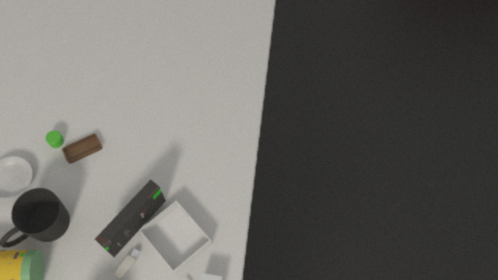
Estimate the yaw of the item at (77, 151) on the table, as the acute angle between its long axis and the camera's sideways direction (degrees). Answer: 28
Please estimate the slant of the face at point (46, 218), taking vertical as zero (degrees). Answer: 90
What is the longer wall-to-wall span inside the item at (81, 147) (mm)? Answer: 67
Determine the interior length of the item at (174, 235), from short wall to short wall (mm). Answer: 95
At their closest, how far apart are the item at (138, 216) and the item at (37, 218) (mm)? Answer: 79
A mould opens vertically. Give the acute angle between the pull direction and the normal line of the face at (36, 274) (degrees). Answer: 90
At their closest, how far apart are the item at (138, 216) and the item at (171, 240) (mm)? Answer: 10
